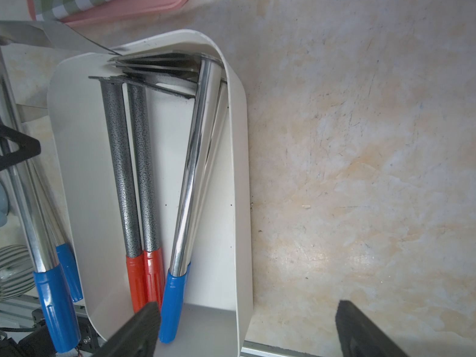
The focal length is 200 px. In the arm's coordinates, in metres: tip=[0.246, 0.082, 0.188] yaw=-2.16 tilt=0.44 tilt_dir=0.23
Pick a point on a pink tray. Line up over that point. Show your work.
Pink tray: pixel (126, 12)
Spot straight below the gripper: (296, 206)
Gap right in the picture ≈ -0.247 m
Gap up in the picture ≈ 0.245 m
Picture right, in the arm's axes = (cos(yaw), sin(yaw)) = (cos(-2.16), sin(-2.16)) = (-0.556, -0.831)
Picture up, in the arm's axes = (-sin(yaw), cos(yaw)) = (0.831, -0.556)
Move = gap right × picture right + gap up × picture up = -0.247 × (-0.556, -0.831) + 0.245 × (0.831, -0.556) = (0.341, 0.069) m
Target = tip + move = (0.246, 0.082) + (0.341, 0.069) = (0.587, 0.151) m
Length of the move = √(0.341² + 0.069²) = 0.348 m
Lined up before moving (within 0.02 m)? 0.348 ≥ 0.02, so no
